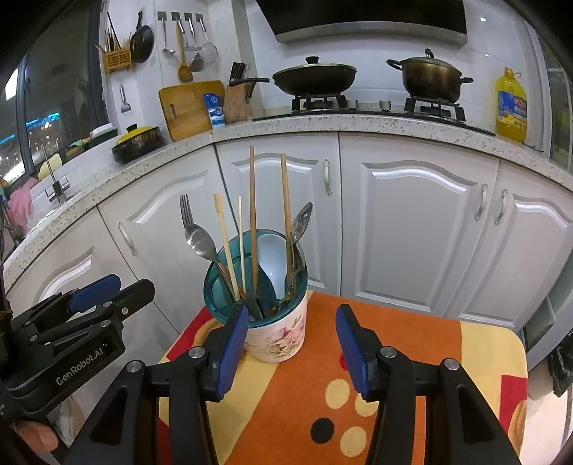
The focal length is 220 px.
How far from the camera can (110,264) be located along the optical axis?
18.01 inches

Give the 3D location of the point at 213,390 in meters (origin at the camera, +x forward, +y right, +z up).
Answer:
(0.063, -0.026, -0.048)

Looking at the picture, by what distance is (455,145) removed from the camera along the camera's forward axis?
1.199 feet

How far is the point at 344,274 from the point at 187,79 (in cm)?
115.8

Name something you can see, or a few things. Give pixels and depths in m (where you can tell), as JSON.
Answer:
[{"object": "speckled counter", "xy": [358, 123], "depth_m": 0.445}, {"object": "small table", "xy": [412, 343], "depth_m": 0.263}, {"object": "white utensil holder", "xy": [278, 334], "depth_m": 0.222}, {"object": "white ladle", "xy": [270, 256], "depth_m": 0.279}, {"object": "steel fork", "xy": [186, 215], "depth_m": 0.241}, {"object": "pot", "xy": [430, 77]}]

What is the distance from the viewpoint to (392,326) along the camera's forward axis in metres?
0.29

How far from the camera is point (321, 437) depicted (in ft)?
0.62

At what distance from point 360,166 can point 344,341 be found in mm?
543

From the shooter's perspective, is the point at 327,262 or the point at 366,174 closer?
the point at 366,174

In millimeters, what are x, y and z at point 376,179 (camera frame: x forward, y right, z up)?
(537, 237, 201)

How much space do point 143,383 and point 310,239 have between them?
74.1 cm

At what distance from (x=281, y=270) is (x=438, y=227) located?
50.8cm

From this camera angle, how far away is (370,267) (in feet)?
2.40

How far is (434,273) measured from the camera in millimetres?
607

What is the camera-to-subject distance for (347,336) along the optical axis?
97mm

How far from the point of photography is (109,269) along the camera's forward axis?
1.499 feet

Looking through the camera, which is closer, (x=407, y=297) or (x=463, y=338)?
(x=463, y=338)

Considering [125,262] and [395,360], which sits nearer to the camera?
[395,360]
